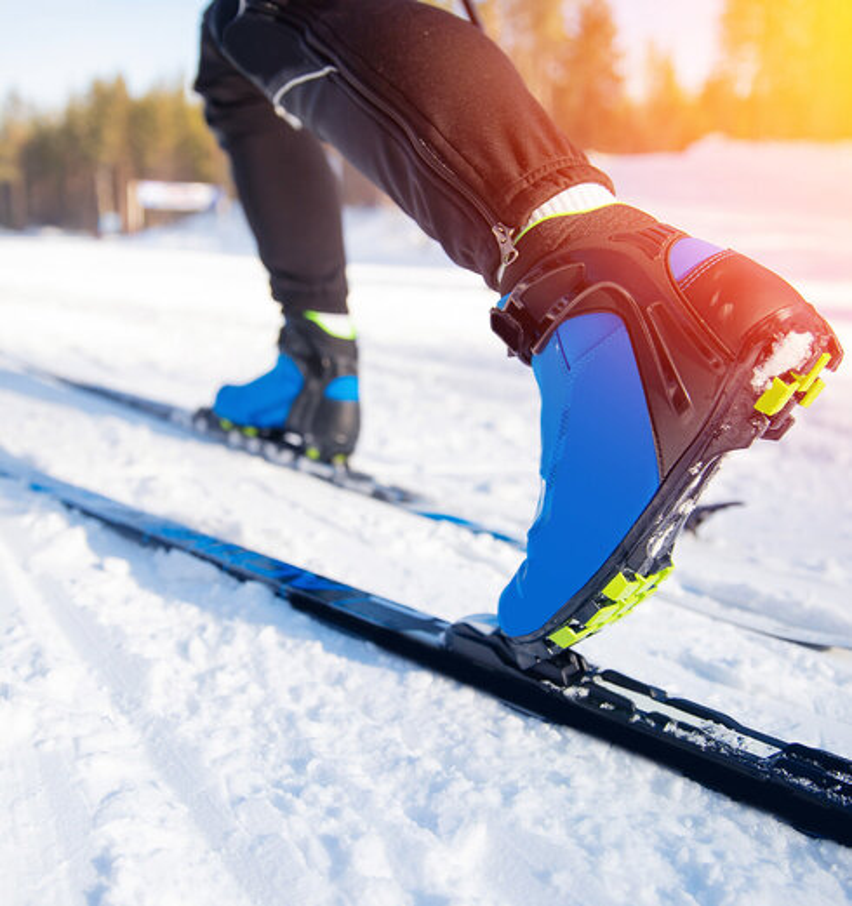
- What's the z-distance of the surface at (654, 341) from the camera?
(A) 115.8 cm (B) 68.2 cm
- (B) 68.2 cm
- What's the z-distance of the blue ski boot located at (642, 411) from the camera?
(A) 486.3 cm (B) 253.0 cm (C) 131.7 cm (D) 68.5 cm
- (D) 68.5 cm
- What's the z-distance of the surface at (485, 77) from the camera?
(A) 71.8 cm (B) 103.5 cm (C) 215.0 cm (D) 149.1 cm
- (A) 71.8 cm
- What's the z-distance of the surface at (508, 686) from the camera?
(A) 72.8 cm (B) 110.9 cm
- (A) 72.8 cm
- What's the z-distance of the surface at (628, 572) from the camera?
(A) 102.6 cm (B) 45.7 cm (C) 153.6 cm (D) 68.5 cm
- (D) 68.5 cm
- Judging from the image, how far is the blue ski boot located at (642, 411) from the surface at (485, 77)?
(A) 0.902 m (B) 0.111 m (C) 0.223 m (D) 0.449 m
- (C) 0.223 m
